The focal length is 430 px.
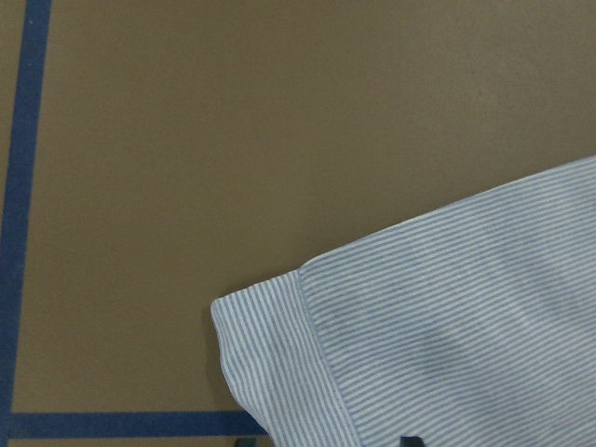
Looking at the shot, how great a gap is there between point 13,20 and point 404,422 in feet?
0.788

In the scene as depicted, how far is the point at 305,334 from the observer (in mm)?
186

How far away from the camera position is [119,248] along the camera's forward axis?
0.182 metres

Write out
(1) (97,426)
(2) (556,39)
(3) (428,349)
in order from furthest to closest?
(2) (556,39) > (3) (428,349) > (1) (97,426)

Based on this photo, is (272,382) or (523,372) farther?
(523,372)

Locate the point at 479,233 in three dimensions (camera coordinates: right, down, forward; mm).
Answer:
(87, 4, 209)

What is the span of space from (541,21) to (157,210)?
21.9cm

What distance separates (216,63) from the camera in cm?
19.7

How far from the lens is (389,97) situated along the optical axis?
8.25 inches

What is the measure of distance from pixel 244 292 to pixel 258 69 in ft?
0.335

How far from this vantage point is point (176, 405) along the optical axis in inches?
7.09

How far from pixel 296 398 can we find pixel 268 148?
0.356ft

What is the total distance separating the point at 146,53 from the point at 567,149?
21.2 centimetres

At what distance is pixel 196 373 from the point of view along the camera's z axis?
0.600 feet

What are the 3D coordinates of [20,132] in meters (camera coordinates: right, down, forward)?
(-0.116, -0.039, 0.180)

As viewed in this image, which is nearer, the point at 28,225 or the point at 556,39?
the point at 28,225

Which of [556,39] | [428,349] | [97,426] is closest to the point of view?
[97,426]

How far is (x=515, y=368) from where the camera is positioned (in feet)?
0.663

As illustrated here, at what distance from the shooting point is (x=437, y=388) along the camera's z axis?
0.632 ft

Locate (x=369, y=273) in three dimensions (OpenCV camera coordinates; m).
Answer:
(0.032, 0.021, 0.195)

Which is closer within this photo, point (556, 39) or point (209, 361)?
point (209, 361)

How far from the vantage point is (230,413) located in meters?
0.184

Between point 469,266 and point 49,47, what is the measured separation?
0.694 feet
